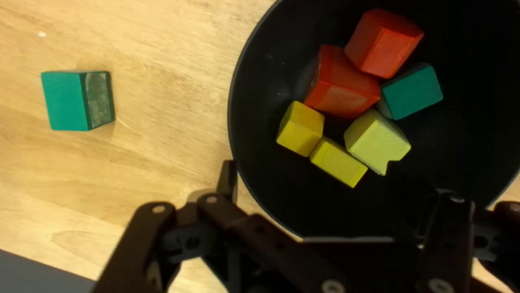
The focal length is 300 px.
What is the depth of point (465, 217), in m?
0.103
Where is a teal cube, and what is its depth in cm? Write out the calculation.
Pixel: (412, 92)
Opposite edges: (399, 76), (416, 111)
Apparent size = sqrt((416 - 399)^2 + (111 - 76)^2) = 39 px
Actual size ≈ 2.4 cm
Depth = focal length * actual size / apparent size = 300 * 2.4 / 39 = 18.5 cm
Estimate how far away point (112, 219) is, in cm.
27.2
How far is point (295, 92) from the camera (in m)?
0.217
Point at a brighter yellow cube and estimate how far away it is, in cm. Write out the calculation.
Pixel: (300, 131)
Opposite edges: (290, 149), (311, 108)
Apparent size = sqrt((311 - 290)^2 + (149 - 108)^2) = 46 px
Actual size ≈ 3.2 cm
Depth = focal length * actual size / apparent size = 300 * 3.2 / 46 = 20.9 cm
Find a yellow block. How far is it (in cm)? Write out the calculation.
Pixel: (331, 158)
Opposite edges: (315, 147), (361, 177)
Apparent size = sqrt((361 - 315)^2 + (177 - 147)^2) = 55 px
Actual size ≈ 3.6 cm
Depth = focal length * actual size / apparent size = 300 * 3.6 / 55 = 19.6 cm
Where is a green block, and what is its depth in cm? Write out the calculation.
Pixel: (76, 90)
Opposite edges: (75, 71), (81, 130)
Apparent size = sqrt((81 - 75)^2 + (130 - 71)^2) = 59 px
Actual size ≈ 4.0 cm
Depth = focal length * actual size / apparent size = 300 * 4.0 / 59 = 20.3 cm
